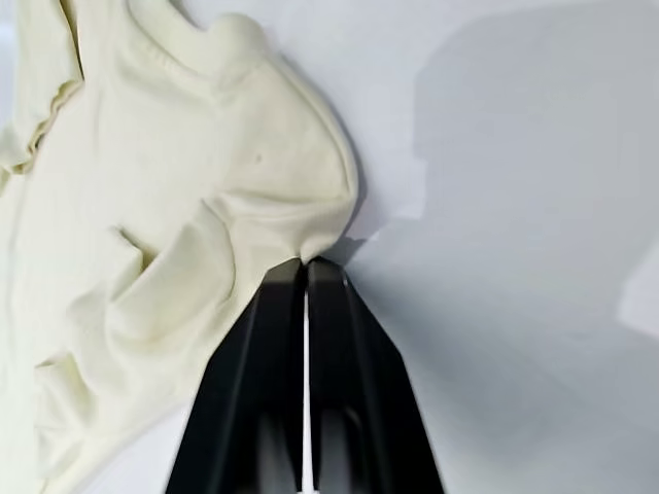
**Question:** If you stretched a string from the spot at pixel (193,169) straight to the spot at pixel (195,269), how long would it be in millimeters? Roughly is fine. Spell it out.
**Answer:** Thirty-nine millimetres.

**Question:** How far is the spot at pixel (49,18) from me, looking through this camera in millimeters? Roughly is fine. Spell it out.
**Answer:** One hundred ninety-eight millimetres.

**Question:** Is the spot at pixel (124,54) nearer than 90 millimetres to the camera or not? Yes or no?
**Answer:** No.

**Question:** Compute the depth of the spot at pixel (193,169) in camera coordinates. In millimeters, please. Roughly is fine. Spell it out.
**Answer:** One hundred twenty-three millimetres.

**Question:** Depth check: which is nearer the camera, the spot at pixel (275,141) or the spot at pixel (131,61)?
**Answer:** The spot at pixel (275,141).

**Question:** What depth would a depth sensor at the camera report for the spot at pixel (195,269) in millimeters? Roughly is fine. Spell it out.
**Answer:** One hundred twenty-one millimetres.

